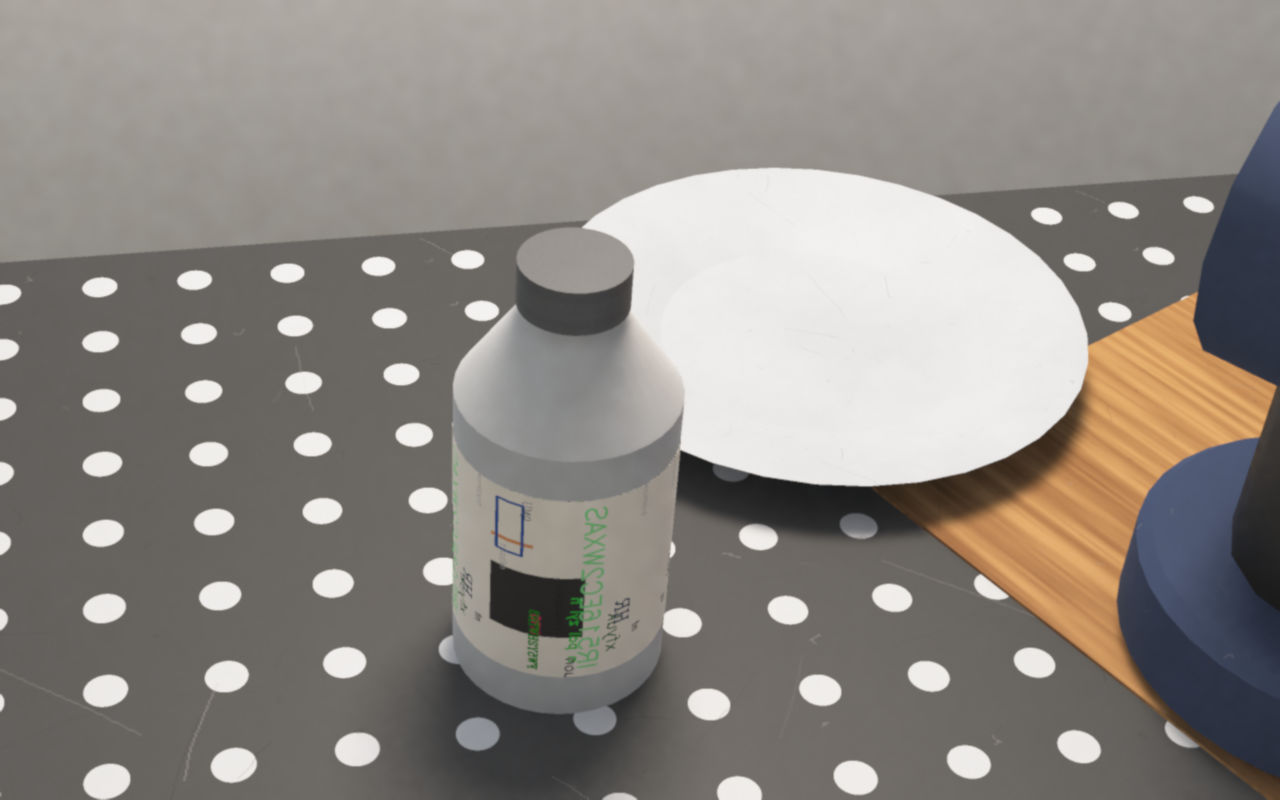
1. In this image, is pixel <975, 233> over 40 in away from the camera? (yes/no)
no
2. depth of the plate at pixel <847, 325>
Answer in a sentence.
The plate at pixel <847, 325> sits 27.4 in from the camera.
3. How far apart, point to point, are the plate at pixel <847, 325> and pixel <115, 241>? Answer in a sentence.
Measured in 3D, the distance from the plate at pixel <847, 325> to pixel <115, 241> is 19.8 in.
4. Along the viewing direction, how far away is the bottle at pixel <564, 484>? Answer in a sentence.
The bottle at pixel <564, 484> lies at roughly 19.4 in from the camera.
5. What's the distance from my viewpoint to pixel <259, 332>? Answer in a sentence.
Judging by eye, pixel <259, 332> is 26.8 in from the camera.
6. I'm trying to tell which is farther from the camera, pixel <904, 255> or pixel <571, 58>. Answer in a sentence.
When pixel <904, 255> and pixel <571, 58> are compared by camera distance, the farther is pixel <571, 58>.
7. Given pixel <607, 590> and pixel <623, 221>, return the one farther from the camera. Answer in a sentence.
Depth comparison of pixel <607, 590> and pixel <623, 221>: the farther is pixel <623, 221>.
